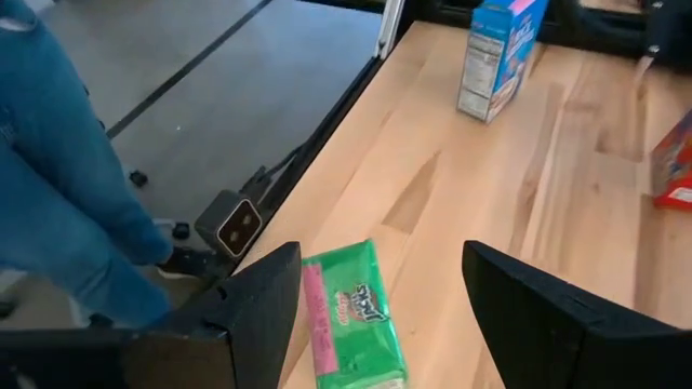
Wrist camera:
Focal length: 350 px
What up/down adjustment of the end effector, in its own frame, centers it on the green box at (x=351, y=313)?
down: 2.3 inches

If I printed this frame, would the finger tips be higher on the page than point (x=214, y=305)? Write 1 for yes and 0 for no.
1

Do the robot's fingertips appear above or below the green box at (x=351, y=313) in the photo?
above

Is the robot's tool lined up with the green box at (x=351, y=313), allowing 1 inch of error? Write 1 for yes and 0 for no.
0

